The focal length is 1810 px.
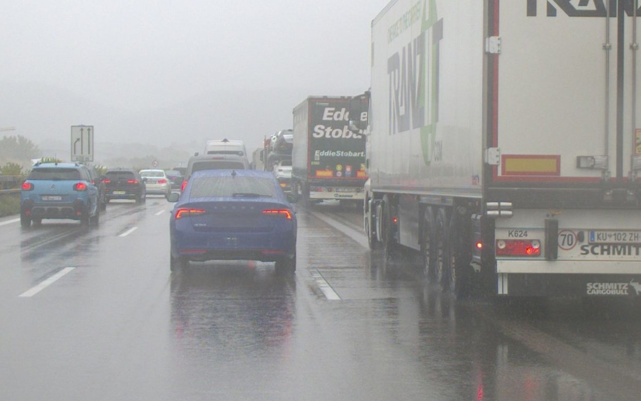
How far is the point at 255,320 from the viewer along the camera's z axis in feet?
79.1

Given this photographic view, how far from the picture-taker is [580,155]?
1705 cm

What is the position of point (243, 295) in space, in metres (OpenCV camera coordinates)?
(-1.02, 1.25, 24.04)

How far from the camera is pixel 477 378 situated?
55.8 ft

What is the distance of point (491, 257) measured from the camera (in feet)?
55.9

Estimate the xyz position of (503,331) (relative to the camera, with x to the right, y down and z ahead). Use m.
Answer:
(1.71, 1.21, 17.04)

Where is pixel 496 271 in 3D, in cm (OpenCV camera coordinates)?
(189, 76, 1943)

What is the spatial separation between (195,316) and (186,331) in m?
0.24

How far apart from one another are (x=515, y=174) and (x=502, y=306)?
123 cm

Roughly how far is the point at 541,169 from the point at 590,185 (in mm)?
506

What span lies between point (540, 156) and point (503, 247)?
0.91m

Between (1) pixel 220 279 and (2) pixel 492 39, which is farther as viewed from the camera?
(1) pixel 220 279

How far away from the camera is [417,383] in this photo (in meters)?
17.1

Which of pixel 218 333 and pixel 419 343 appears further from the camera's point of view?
pixel 218 333

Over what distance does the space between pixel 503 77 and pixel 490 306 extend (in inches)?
83.8

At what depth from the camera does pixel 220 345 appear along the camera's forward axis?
946 inches

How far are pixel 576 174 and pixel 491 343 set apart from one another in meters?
1.76

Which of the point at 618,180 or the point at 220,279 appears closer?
the point at 618,180

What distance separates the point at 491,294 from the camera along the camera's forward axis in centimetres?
1708

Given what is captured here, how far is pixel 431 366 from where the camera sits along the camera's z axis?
16938 millimetres

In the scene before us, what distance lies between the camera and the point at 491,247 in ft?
56.0
